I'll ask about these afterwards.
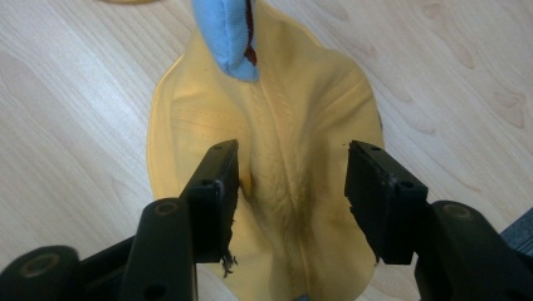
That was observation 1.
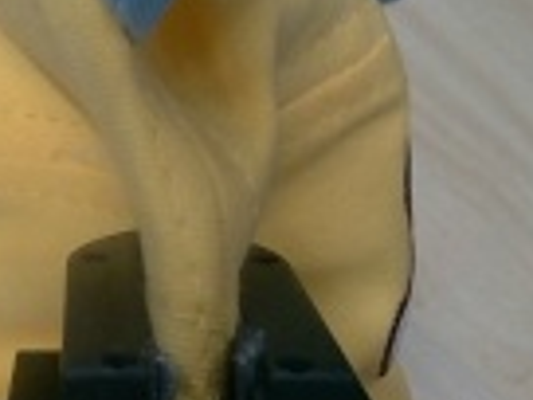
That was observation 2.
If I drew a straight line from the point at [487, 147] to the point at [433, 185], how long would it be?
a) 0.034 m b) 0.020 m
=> a
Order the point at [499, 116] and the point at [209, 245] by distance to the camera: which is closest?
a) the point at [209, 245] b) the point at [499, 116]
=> a
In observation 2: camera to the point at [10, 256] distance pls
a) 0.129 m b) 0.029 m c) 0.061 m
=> a
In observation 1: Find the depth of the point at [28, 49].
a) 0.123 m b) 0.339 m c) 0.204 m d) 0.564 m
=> c
